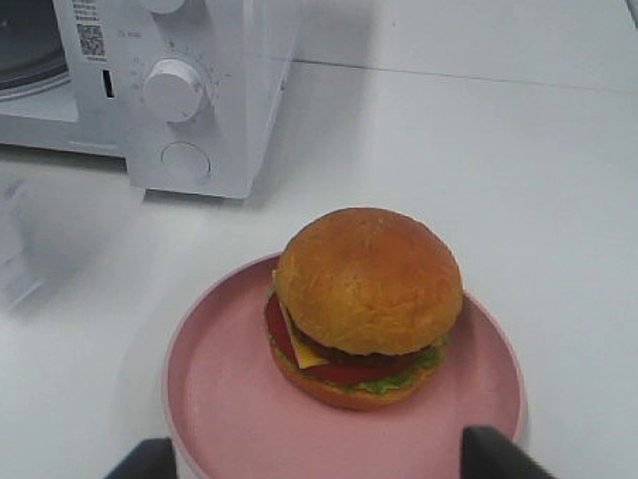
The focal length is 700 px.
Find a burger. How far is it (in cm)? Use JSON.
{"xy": [364, 300], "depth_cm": 36.7}
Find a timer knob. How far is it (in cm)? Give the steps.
Position in the image: (174, 89)
Edges: (152, 111), (196, 68)
Apparent span = √((196 - 152)² + (111 - 68)²) = 62 px
Actual span ≈ 4.1 cm
Distance = focal length · actual span / apparent span = 700 · 4.1 / 62 = 46.3 cm
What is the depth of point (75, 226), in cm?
53.2
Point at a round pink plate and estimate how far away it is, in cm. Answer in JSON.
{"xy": [305, 464], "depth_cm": 39.5}
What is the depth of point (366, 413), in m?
0.419
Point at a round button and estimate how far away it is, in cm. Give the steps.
Position in the image: (187, 163)
Edges: (161, 161), (209, 161)
Apparent span = 209 - 161 = 48 px
Actual span ≈ 3.6 cm
Distance = focal length · actual span / apparent span = 700 · 3.6 / 48 = 52.5 cm
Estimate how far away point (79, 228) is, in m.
0.531
